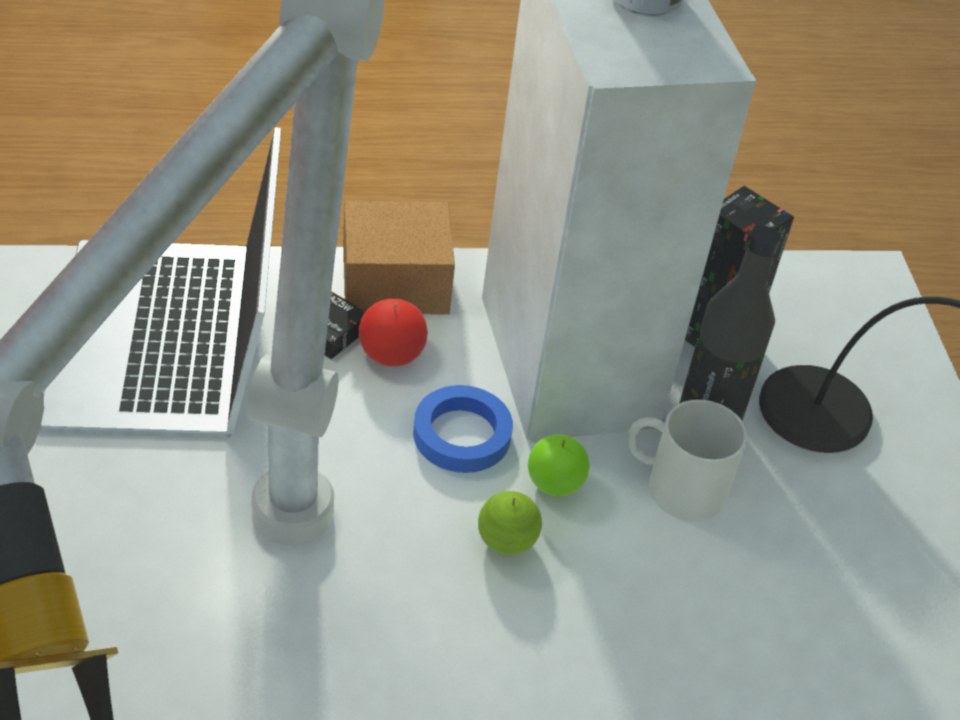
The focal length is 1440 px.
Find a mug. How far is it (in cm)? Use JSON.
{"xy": [688, 474], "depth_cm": 155.1}
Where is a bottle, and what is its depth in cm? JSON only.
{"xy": [735, 331], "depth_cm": 154.3}
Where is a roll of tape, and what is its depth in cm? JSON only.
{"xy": [456, 453], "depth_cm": 160.7}
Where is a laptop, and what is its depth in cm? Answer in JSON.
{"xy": [174, 341], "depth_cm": 170.4}
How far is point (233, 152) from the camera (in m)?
1.166
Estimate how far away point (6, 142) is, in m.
3.018
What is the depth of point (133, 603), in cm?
145.8
